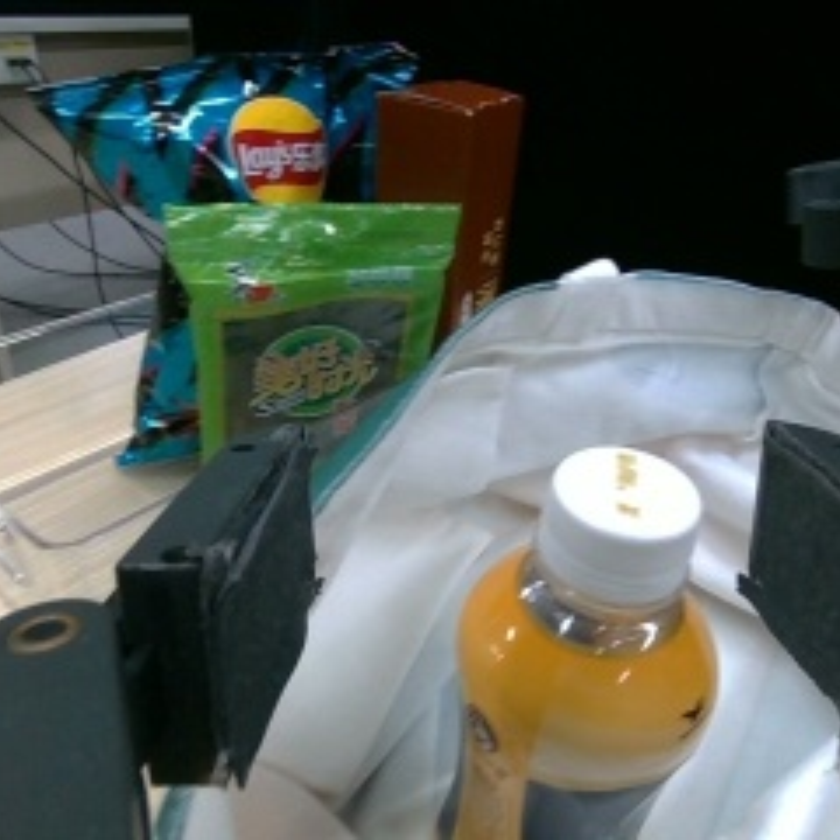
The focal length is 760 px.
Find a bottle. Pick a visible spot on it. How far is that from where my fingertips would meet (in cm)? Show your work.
Where the fingertips would meet: at (540, 470), depth ≈ 11.4 cm
Bottle: at (593, 666), depth ≈ 15.1 cm
Forward = object depth - fingertip depth = 15.1 - 11.4 = 3.7 cm
Right of the fingertips ≈ 1.4 cm
Down from the fingertips ≈ 4.1 cm
Total distance = sqrt(forward^2 + right^2 + down^2) = sqrt(3.7^2 + 1.4^2 + 4.1^2) = 5.7 cm
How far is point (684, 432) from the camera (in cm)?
33.4
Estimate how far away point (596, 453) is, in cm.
15.9
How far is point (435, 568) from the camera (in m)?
0.331
